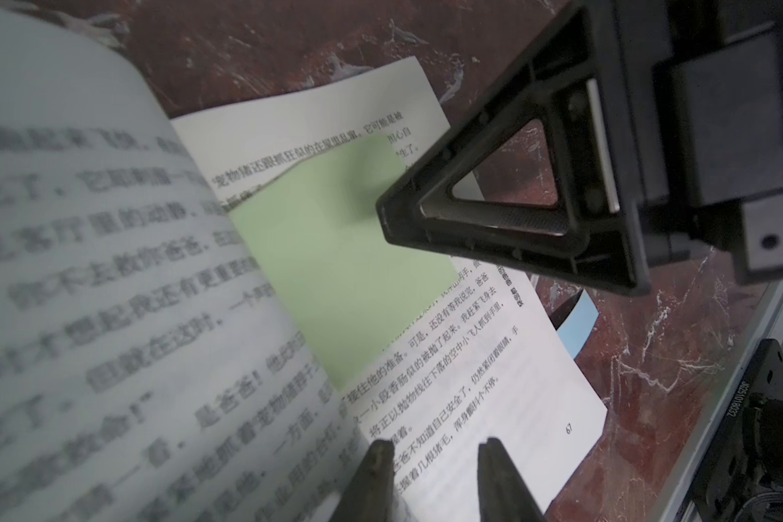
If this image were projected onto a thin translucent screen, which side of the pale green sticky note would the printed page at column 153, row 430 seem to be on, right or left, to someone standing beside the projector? Left.
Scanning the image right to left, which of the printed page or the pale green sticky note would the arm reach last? The printed page.
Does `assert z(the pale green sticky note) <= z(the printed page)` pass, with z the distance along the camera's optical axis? No.
